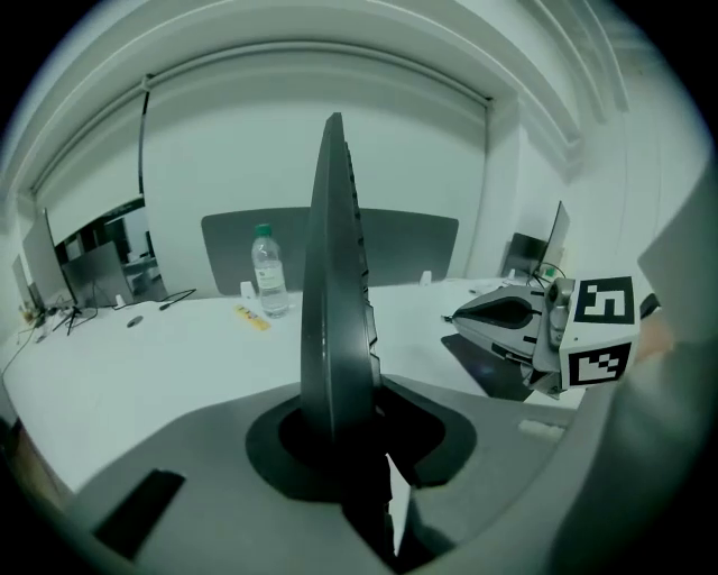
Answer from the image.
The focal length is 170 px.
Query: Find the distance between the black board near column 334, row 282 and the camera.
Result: ~8.2 cm
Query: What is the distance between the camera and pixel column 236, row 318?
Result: ~38.2 cm
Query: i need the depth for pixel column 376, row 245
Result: ~50.4 cm
